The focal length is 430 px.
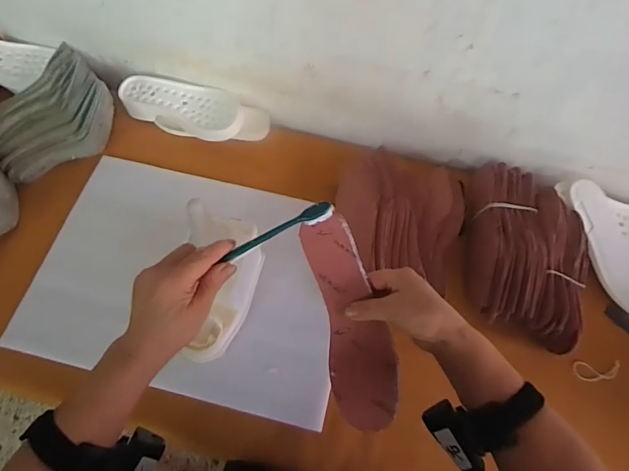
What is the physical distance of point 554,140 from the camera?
735 mm

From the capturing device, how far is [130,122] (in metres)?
0.84

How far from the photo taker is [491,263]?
676 mm

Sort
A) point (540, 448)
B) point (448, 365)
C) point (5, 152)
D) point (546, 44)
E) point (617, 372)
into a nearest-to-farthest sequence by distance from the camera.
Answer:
point (540, 448), point (448, 365), point (546, 44), point (617, 372), point (5, 152)

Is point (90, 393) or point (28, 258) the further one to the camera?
point (28, 258)

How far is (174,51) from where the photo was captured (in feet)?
2.54

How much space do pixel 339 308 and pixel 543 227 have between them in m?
0.44

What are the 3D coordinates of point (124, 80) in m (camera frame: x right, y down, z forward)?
(-0.377, -0.307, 0.844)

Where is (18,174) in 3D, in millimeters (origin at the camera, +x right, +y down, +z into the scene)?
(-523, -108, 747)

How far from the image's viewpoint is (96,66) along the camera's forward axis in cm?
86.3

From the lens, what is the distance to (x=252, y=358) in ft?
2.15

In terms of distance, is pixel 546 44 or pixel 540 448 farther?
pixel 546 44

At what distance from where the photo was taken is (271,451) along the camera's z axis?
0.61 metres

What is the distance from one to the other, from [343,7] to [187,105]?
367 mm

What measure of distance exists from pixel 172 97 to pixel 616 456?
94.9cm

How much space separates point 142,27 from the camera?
0.75 metres

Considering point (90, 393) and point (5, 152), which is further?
point (5, 152)

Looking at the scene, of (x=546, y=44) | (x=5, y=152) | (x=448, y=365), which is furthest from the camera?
(x=5, y=152)

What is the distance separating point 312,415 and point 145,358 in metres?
0.33

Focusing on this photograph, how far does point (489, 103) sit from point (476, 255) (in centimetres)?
25.1

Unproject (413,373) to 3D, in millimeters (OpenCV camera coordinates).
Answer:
(142, 199, 620)

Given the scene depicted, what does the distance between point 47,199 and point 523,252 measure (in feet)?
2.71

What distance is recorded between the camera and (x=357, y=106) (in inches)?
30.73
